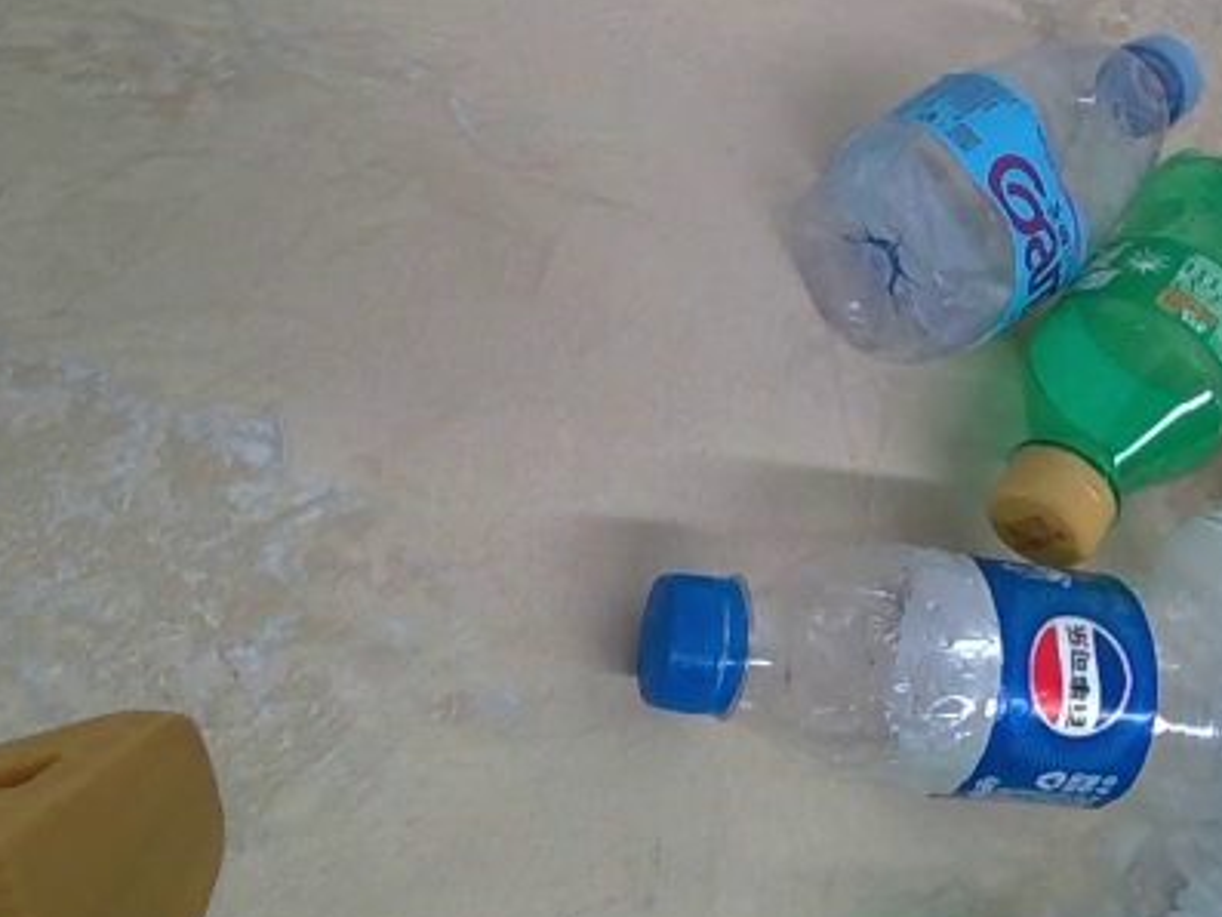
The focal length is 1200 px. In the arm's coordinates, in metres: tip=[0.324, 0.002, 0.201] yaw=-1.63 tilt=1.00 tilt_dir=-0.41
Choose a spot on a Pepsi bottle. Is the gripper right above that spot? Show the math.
Pepsi bottle: at (1048, 706)
Where the gripper would land: (363, 834)
Offset right in the picture ≈ 0.133 m
Offset up in the picture ≈ 0.028 m
Picture right, in the arm's axes = (cos(yaw), sin(yaw)) = (cos(-1.63), sin(-1.63)) = (-0.059, -0.998)
Picture up, in the arm's axes = (-sin(yaw), cos(yaw)) = (0.998, -0.059)
Move = offset right · picture right + offset up · picture up = 0.133 · (-0.059, -0.998) + 0.028 · (0.998, -0.059) = (0.020, -0.134) m
Goal = tip + move = (0.324, 0.002) + (0.020, -0.134) = (0.344, -0.132) m
Distance to move = √(0.020² + (-0.134)²) = 0.135 m
Lined up (within 0.02 m)? 0.135 ≥ 0.02, so no
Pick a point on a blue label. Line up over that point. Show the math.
Blue label: at (1029, 173)
Where the gripper would land: (363, 834)
Offset right in the picture ≈ 0.142 m
Offset up in the picture ≈ 0.170 m
Picture right, in the arm's axes = (cos(yaw), sin(yaw)) = (cos(-1.63), sin(-1.63)) = (-0.059, -0.998)
Picture up, in the arm's axes = (-sin(yaw), cos(yaw)) = (0.998, -0.059)
Move = offset right · picture right + offset up · picture up = 0.142 · (-0.059, -0.998) + 0.170 · (0.998, -0.059) = (0.161, -0.152) m
Goal = tip + move = (0.324, 0.002) + (0.161, -0.152) = (0.485, -0.150) m
Distance to move = √(0.161² + (-0.152)²) = 0.221 m
Lined up before the move (within 0.02 m)? 0.221 ≥ 0.02, so no
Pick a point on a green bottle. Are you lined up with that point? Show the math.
Green bottle: at (1155, 336)
Where the gripper would land: (363, 834)
Offset right in the picture ≈ 0.178 m
Offset up in the picture ≈ 0.127 m
Picture right, in the arm's axes = (cos(yaw), sin(yaw)) = (cos(-1.63), sin(-1.63)) = (-0.059, -0.998)
Picture up, in the arm's axes = (-sin(yaw), cos(yaw)) = (0.998, -0.059)
Move = offset right · picture right + offset up · picture up = 0.178 · (-0.059, -0.998) + 0.127 · (0.998, -0.059) = (0.116, -0.185) m
Goal = tip + move = (0.324, 0.002) + (0.116, -0.185) = (0.440, -0.183) m
Distance to move = √(0.116² + (-0.185)²) = 0.218 m
Lined up (within 0.02 m)? 0.218 ≥ 0.02, so no
